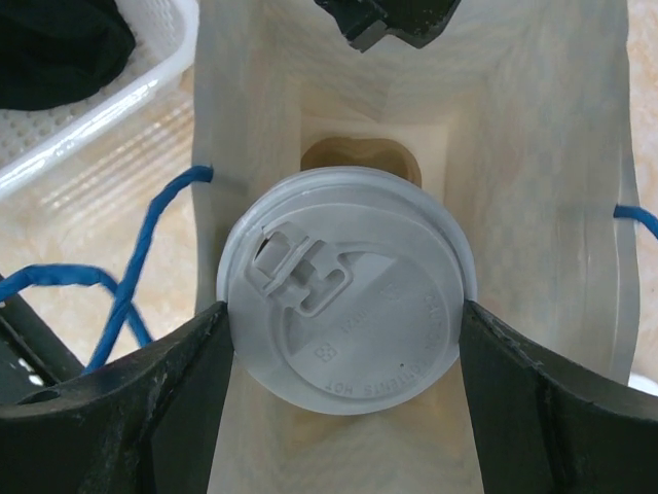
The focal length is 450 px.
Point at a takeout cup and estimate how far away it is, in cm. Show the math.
Position in the image: (358, 257)
Opposite edges: (316, 410), (371, 169)
Size in the image = sqrt((371 - 316)**2 + (410 - 169)**2) = 247 px
Physical size ~ 8.1 cm
Distance from the camera = focal length * physical size / size in the image = 450 * 8.1 / 247 = 14.8 cm
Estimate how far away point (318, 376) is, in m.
0.15
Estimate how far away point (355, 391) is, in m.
0.15
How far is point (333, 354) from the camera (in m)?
0.15
